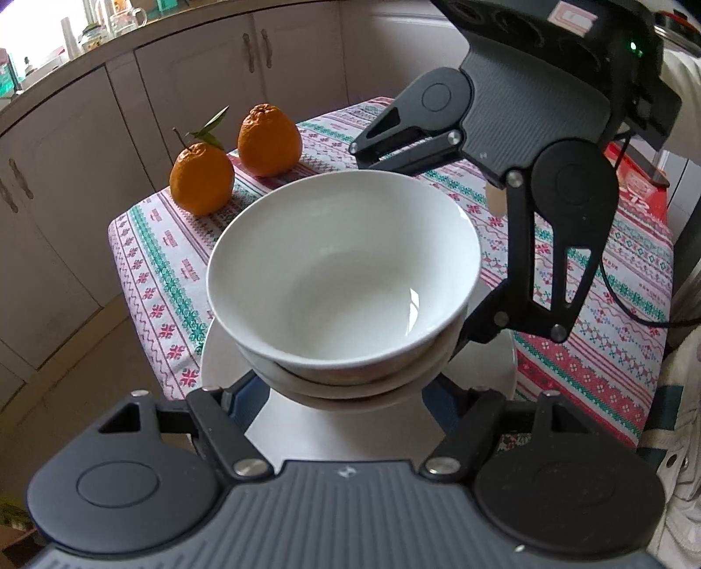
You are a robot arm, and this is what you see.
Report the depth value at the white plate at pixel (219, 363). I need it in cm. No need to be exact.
18 cm.
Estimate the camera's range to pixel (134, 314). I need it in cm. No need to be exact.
26 cm.
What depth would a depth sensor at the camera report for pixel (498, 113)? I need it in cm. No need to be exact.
12 cm.
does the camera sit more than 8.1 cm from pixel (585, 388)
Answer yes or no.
Yes.
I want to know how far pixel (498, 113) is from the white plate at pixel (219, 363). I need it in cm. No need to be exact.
20 cm.
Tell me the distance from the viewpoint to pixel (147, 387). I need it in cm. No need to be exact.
81 cm.
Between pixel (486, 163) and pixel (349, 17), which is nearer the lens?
Pixel (486, 163).
